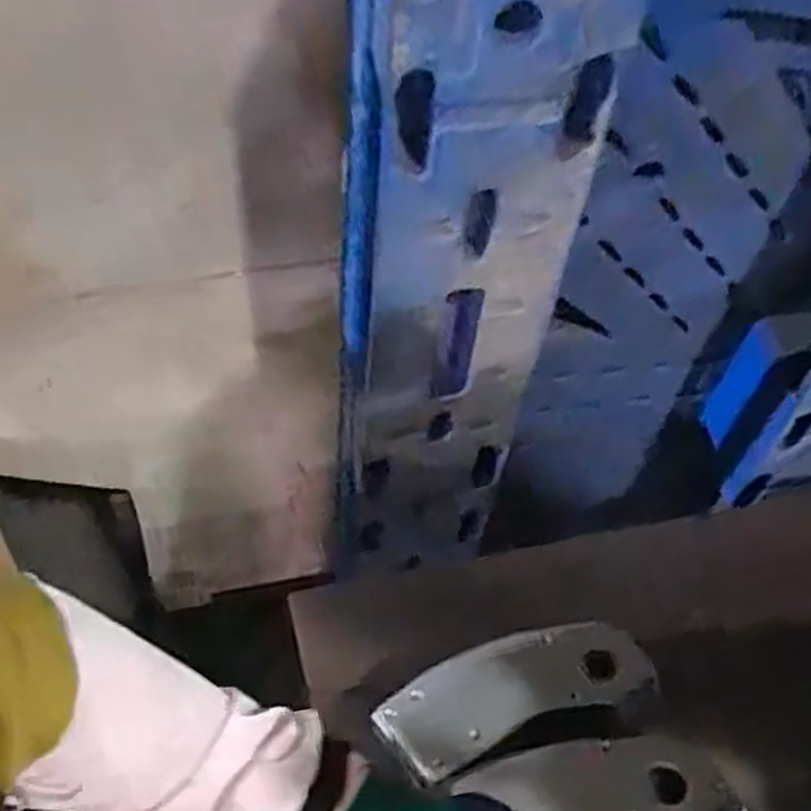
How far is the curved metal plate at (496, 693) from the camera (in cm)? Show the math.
Endpoints: (385, 745), (633, 639)
Actual size ≈ 17.9 cm
Size in pixels = √((633 − 385)² + (745 − 639)²) = 270 px
Focal length ≈ 900 px
Depth = focal length × actual size ÷ size in pixels = 900 × 17.9 ÷ 270 = 59.7 cm
